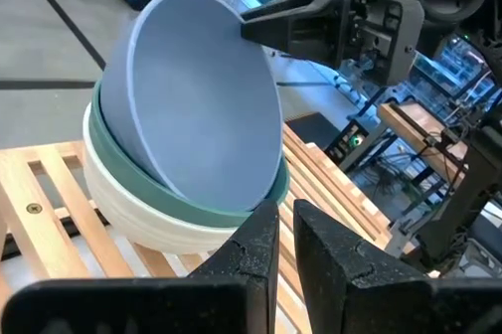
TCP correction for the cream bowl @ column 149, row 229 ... 76 millimetres to the left, then 52 millimetres down
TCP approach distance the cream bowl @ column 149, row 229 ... 72 millimetres
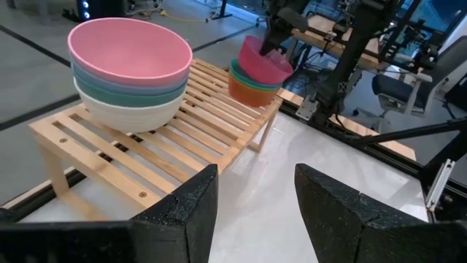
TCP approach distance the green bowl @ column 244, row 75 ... 390 millimetres
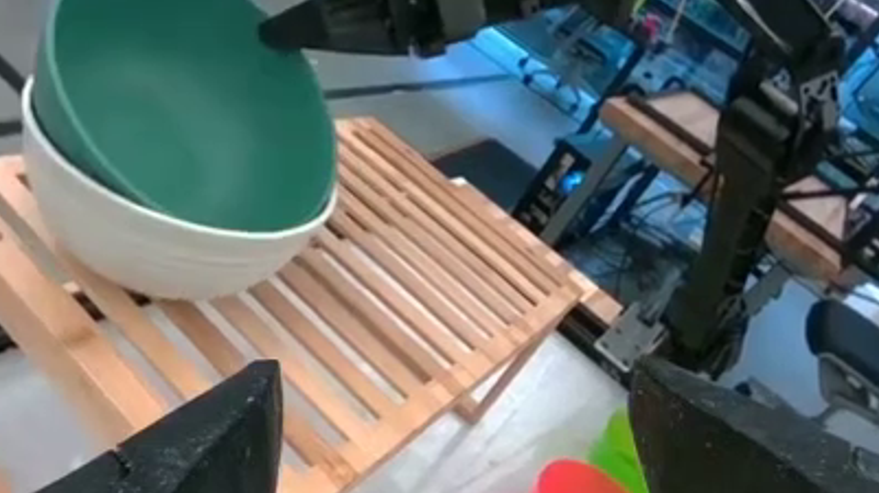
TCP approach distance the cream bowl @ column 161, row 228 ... 182 millimetres
